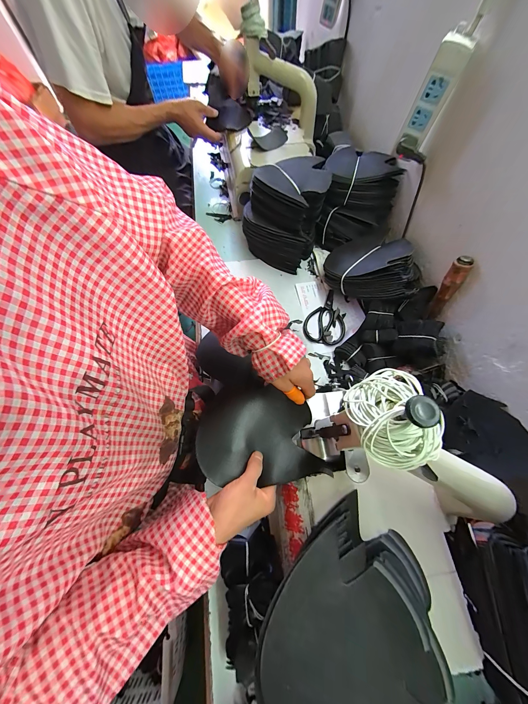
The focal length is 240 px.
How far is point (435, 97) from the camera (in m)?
0.446
